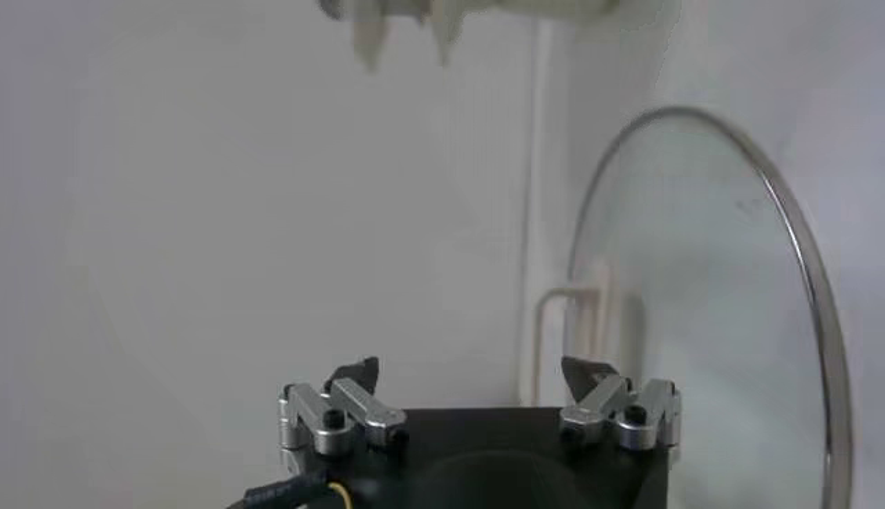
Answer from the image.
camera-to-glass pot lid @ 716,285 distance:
21.7 cm.
